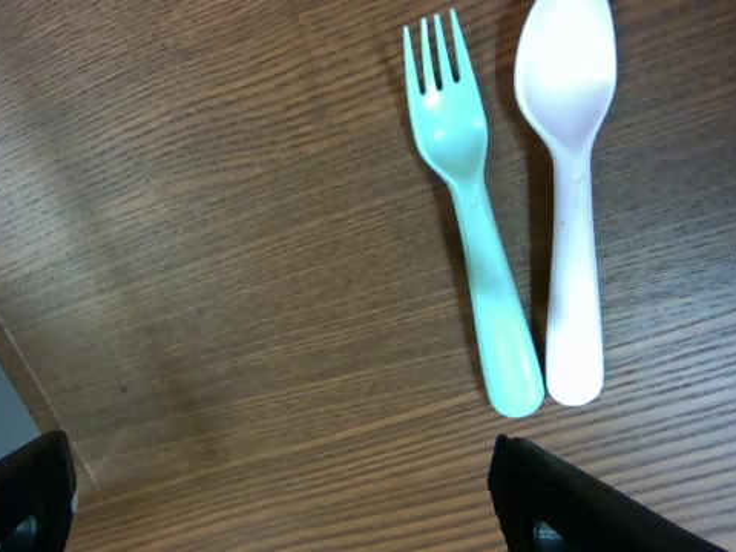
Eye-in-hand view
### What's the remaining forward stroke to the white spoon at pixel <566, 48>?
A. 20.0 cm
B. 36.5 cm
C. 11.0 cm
C

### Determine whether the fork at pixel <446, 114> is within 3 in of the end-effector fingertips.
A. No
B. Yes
A

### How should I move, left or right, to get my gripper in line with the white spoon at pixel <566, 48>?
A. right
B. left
A

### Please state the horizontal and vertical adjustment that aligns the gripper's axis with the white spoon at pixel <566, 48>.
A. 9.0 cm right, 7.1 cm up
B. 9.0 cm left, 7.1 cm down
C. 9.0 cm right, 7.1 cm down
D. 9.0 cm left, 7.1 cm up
A

